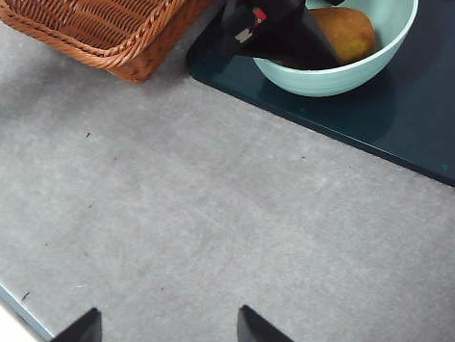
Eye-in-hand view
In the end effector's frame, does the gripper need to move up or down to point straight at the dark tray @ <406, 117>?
up

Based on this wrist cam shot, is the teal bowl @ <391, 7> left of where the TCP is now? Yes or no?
no

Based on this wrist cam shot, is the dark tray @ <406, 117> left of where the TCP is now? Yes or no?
no

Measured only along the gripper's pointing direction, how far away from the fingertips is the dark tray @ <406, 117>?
22.0 centimeters

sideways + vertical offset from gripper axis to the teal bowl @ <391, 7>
right 16.3 centimeters, up 10.0 centimeters

